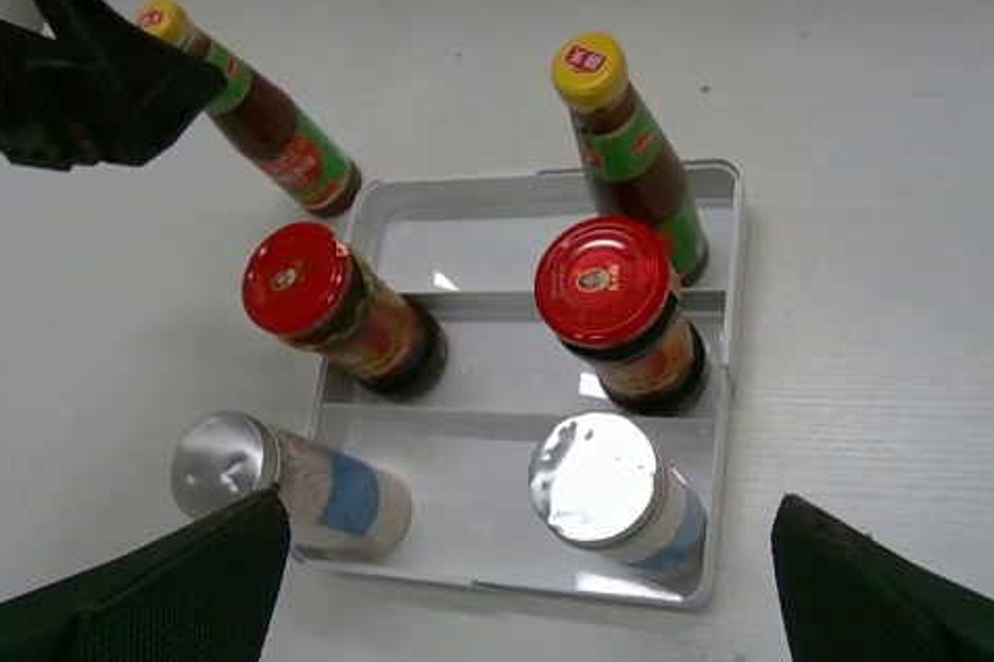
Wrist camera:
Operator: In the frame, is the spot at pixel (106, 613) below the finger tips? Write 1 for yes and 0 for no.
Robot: 1
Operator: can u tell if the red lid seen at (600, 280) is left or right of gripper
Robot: right
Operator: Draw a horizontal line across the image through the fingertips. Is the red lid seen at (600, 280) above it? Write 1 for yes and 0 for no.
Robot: 1
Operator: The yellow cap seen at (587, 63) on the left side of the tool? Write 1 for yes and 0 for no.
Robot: 0
